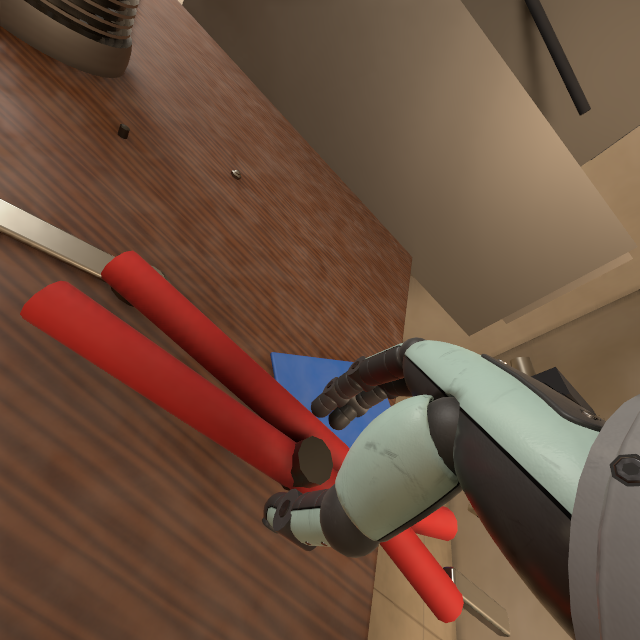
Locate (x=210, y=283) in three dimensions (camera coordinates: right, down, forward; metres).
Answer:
(-0.140, -0.047, 0.378)

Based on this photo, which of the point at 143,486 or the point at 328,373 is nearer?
the point at 143,486

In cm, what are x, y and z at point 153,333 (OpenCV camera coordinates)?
(-16.6, 1.3, 29.3)

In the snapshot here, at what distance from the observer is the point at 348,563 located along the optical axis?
0.298 metres

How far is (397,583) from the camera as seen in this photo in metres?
1.225

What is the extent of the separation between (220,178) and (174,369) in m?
0.508

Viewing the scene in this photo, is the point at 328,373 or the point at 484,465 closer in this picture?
the point at 484,465

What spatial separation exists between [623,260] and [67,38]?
151.6cm

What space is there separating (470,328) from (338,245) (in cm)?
84.6

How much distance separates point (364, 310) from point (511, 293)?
837 mm

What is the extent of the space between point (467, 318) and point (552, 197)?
0.504 m

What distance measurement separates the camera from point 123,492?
0.215m

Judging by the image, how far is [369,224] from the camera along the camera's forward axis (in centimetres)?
96.4

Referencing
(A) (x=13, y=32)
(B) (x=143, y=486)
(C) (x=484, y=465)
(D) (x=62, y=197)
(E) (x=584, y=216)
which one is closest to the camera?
(C) (x=484, y=465)

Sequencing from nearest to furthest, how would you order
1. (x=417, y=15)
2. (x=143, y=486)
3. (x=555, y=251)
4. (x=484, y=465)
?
(x=484, y=465)
(x=143, y=486)
(x=417, y=15)
(x=555, y=251)

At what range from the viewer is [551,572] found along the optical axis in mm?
44

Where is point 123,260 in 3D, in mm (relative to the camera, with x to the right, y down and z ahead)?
(-83, -25, 124)

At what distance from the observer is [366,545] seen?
3.03 inches

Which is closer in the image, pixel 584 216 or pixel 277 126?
pixel 277 126

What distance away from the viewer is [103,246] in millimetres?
308

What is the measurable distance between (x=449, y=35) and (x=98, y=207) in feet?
3.414

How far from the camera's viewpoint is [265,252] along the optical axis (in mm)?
494

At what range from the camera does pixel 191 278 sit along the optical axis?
0.362 m
